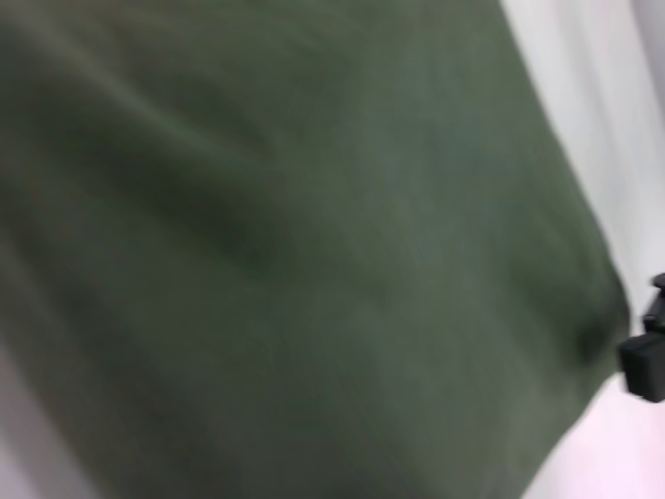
which nearer the surface at (29, 23) or the surface at (601, 106)	surface at (29, 23)
the surface at (636, 252) distance to camera (centimetres)	48.7
the surface at (649, 238) observed depth (centimetres)	52.6
depth reading for the surface at (557, 96) (centimetres)	42.1
